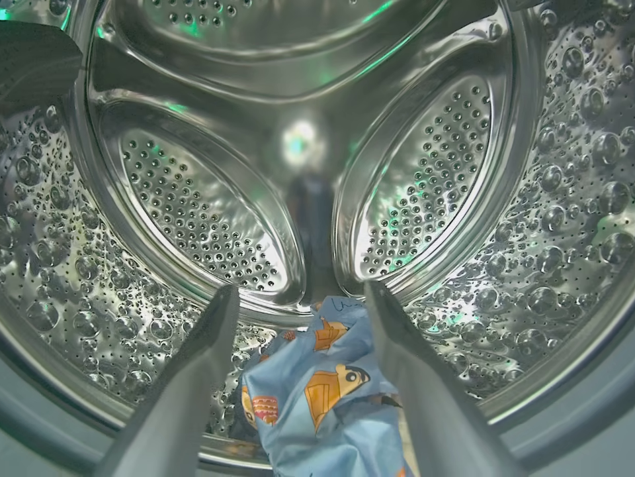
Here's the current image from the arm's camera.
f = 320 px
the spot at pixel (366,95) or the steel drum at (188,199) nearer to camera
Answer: the spot at pixel (366,95)
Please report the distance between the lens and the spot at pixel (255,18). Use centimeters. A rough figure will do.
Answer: 30 centimeters
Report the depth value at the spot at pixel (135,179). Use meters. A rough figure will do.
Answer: 0.38 meters
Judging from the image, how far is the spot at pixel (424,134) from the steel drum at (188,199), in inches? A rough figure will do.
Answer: 11 inches
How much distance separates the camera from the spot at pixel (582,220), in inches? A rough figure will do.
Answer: 11 inches
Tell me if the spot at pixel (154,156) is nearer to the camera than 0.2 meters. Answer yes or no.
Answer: no
